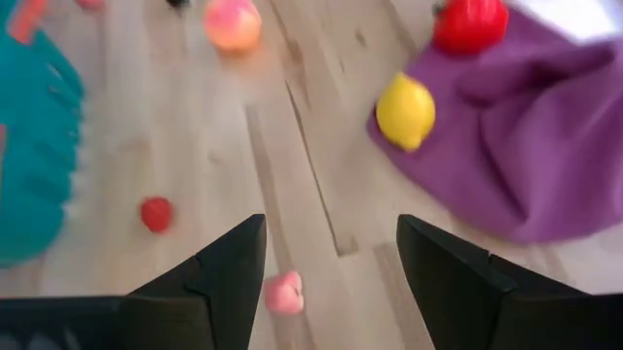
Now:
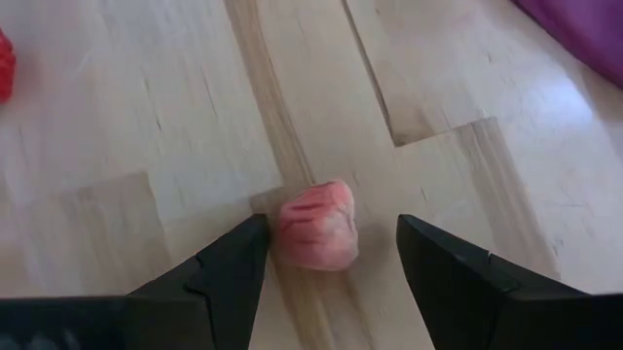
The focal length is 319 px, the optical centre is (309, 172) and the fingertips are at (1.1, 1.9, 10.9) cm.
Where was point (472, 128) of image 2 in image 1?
[382, 247]
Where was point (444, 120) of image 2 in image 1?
[366, 241]
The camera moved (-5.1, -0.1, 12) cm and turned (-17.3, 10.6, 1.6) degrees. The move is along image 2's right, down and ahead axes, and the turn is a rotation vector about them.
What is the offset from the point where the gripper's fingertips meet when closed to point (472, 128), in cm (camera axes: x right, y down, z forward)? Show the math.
Match in image 1: (382, 247)
Lens distortion: small
Corrected for the turn = (382, 247) rotated by (17.3, -10.6, -1.6) degrees = (321, 147)
Disparity in x = 321 - 472 = -151 px
Pixels from centre = 321 - 309 = 12 px
Depth = (focal length · move right - pixels from centre · move ahead) / disparity = (319 · (-5.1) - 12 · 12) / (-151) = (-1626.9 - 144) / (-151) = -1770.9 / (-151) = 11.7 cm
Right of the camera = (x - centre x) · depth / focal length = (472 - 309) · 11.7 / 319 = 6.0 cm
Down from the camera = (y - centre y) · depth / focal length = (128 - 172) · 11.7 / 319 = -1.6 cm
Offset = (right, down, depth) - fingertips = (6.0, -1.6, 11.7) - (1.1, 1.9, 10.9) = (4.9, -3.5, 0.8) cm
Between the fingers? no
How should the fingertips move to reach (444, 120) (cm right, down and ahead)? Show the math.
Match in image 1: (366, 241)
Lens distortion: small
Corrected for the turn = (366, 241) rotated by (17.3, -10.6, -1.6) degrees = (306, 142)
Disparity in x = 306 - 444 = -138 px
Pixels from centre = 306 - 309 = -3 px
Depth = (focal length · move right - pixels from centre · move ahead) / disparity = (319 · (-5.1) - (-3) · 12) / (-138) = (-1626.9 - (-36)) / (-138) = -1590.9 / (-138) = 11.5 cm
Right of the camera = (x - centre x) · depth / focal length = (444 - 309) · 11.5 / 319 = 4.9 cm
Down from the camera = (y - centre y) · depth / focal length = (120 - 172) · 11.5 / 319 = -1.9 cm
Offset = (right, down, depth) - fingertips = (4.9, -1.9, 11.5) - (1.1, 1.9, 10.9) = (3.8, -3.8, 0.6) cm
Between the fingers? no
